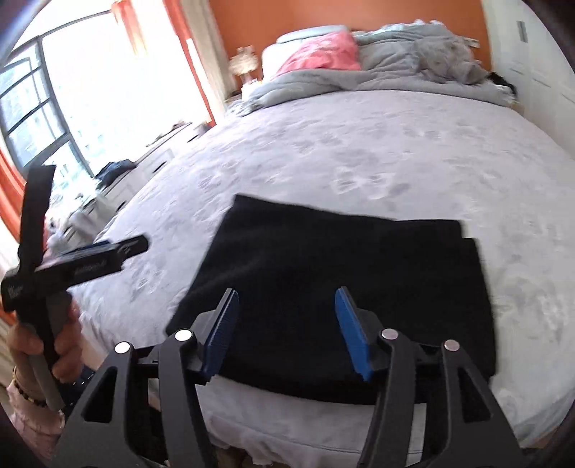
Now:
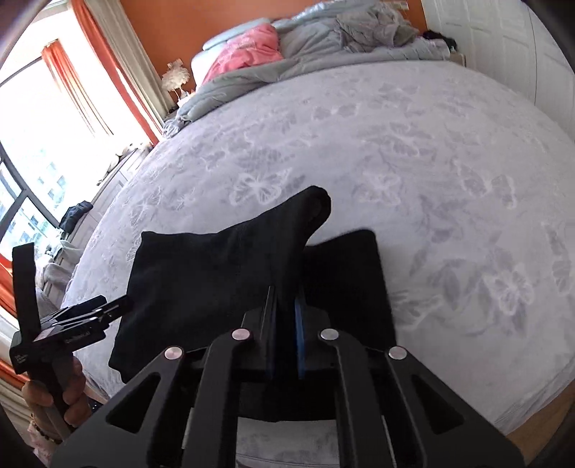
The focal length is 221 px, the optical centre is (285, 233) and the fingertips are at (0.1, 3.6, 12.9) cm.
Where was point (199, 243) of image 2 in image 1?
[316, 219]
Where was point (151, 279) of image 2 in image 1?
[257, 243]
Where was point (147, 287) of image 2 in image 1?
[249, 250]
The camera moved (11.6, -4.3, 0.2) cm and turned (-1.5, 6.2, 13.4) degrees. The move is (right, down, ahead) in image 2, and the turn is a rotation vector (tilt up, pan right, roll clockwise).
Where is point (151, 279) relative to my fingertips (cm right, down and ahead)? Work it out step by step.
In image 1: (257, 243)
Lens distortion: too large to triangulate
Estimated depth ≈ 24.3 cm
Right of the camera ≈ -17.3 cm
Down from the camera ≈ 5.9 cm
From the fingertips = (right, down, depth) − fingertips = (-17.3, 5.9, 24.3) − (0.1, 3.6, 12.9) = (-17.4, 2.3, 11.4) cm
Between the fingers? no
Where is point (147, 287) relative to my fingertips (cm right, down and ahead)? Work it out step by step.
In image 1: (249, 250)
Lens distortion: too large to triangulate
Estimated depth ≈ 23.8 cm
Right of the camera ≈ -17.7 cm
Down from the camera ≈ 7.0 cm
From the fingertips = (right, down, depth) − fingertips = (-17.7, 7.0, 23.8) − (0.1, 3.6, 12.9) = (-17.8, 3.4, 10.9) cm
Between the fingers? no
